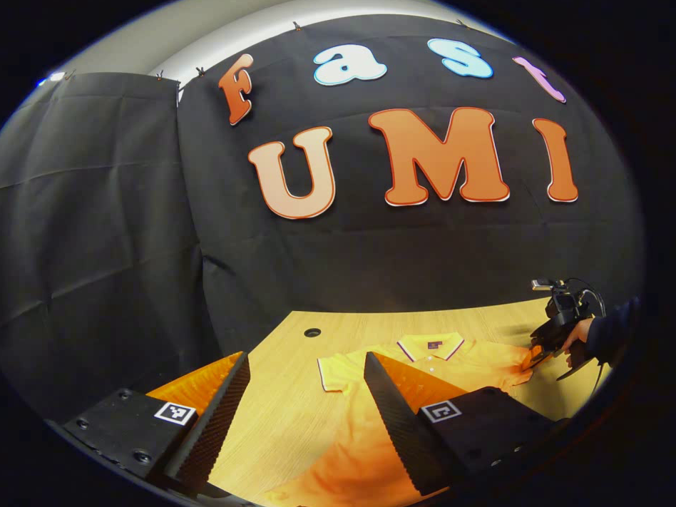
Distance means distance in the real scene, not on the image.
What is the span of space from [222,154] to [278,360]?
2.761 feet

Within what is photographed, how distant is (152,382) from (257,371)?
0.438 m

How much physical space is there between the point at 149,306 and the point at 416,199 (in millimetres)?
921

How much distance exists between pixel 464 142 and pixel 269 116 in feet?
2.088

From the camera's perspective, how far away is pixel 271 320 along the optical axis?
0.856 metres

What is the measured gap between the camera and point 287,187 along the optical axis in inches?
28.08

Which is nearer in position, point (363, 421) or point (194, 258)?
point (363, 421)

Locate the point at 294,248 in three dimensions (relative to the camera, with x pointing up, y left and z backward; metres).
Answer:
(0.020, 0.149, -0.780)

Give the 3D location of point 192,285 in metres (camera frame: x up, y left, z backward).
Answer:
(-0.139, 0.550, -0.731)

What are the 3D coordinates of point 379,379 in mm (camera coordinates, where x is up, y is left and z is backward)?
(-87, -29, -119)

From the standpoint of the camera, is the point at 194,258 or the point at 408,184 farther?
the point at 194,258

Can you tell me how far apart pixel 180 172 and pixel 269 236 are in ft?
1.637

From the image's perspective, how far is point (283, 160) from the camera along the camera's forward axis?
2.247 ft

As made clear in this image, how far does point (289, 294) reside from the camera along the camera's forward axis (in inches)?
33.40

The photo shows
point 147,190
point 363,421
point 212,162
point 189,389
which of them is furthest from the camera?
point 212,162

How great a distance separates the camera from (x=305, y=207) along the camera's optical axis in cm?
71.7

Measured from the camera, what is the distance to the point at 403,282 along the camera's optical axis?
0.707 m

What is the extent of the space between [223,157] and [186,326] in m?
0.748

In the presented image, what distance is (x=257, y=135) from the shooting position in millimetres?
675

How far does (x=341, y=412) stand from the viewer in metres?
0.353

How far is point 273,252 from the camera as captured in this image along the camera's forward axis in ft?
2.683

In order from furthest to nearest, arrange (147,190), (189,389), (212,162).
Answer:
(212,162) > (147,190) > (189,389)
